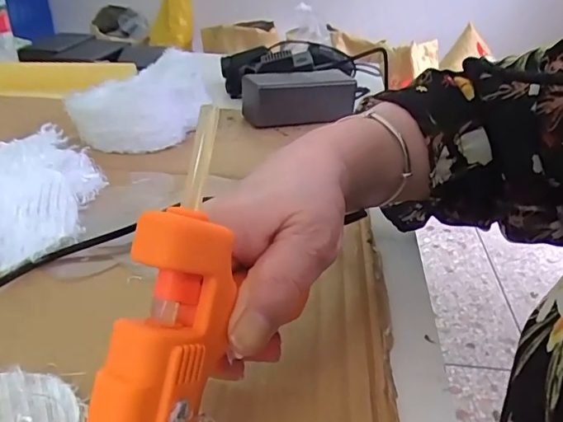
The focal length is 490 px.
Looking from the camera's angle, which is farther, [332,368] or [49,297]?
[49,297]

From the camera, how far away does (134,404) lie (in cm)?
14.8

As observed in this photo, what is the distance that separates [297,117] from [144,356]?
458mm

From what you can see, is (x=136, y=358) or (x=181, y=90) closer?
(x=136, y=358)

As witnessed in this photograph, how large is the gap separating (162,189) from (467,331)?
1.269 m

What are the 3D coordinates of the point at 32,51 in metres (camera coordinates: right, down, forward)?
(-0.444, -0.285, 0.877)

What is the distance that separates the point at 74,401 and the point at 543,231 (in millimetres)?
287

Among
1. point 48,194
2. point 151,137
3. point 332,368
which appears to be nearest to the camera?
point 332,368

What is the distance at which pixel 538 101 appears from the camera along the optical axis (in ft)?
0.924

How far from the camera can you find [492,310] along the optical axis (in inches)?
60.45

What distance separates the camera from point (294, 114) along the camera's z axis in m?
0.573

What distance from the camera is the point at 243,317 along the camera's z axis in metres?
0.179

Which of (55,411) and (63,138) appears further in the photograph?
(63,138)

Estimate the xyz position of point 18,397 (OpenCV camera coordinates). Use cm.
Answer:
(-12.1, 8.6, 22.7)

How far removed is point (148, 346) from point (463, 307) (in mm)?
1535

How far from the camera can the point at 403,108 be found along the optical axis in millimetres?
305

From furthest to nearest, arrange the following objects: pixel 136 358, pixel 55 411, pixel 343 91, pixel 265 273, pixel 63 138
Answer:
pixel 343 91 > pixel 63 138 > pixel 55 411 > pixel 265 273 > pixel 136 358

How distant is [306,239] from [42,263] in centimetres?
21.3

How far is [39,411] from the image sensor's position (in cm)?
22.2

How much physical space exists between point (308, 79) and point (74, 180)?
305 millimetres

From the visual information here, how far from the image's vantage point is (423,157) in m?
0.297

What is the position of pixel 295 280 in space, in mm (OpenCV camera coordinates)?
(5, 27, 190)

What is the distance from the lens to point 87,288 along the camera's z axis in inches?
12.36
